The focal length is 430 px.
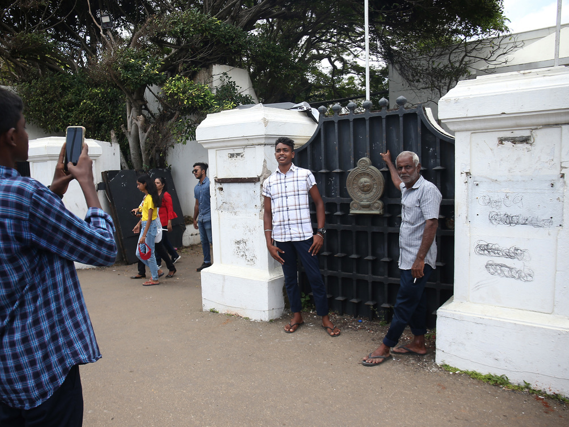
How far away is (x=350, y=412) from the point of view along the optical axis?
9.67ft

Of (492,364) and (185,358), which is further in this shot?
(185,358)

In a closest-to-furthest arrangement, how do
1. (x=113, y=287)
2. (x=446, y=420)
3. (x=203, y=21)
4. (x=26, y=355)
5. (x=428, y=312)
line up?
(x=26, y=355) < (x=446, y=420) < (x=428, y=312) < (x=113, y=287) < (x=203, y=21)

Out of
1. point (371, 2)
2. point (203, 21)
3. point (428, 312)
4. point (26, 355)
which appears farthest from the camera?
point (371, 2)

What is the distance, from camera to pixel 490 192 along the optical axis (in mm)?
3332

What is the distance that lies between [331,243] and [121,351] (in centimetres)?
237

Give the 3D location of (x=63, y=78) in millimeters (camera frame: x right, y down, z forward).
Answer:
(-5940, -3627, 11399)

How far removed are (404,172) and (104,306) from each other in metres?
4.21

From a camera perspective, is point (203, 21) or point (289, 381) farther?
point (203, 21)

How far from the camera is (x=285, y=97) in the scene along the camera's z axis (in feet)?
47.9

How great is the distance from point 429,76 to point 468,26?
1658mm

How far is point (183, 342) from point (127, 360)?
0.56 m

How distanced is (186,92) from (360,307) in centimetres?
692

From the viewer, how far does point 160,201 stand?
6529 millimetres

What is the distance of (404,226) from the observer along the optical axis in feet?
11.5

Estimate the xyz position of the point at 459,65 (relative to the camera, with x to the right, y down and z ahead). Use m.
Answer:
(4.96, -4.19, 12.38)

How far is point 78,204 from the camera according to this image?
7825mm

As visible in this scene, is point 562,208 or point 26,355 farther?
point 562,208

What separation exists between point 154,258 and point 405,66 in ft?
33.8

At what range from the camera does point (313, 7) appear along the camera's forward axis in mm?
12591

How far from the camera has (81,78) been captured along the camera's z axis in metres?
11.5

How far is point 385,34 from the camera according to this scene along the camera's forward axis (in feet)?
43.1

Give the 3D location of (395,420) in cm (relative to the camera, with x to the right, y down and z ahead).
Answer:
(73, 135, 284)
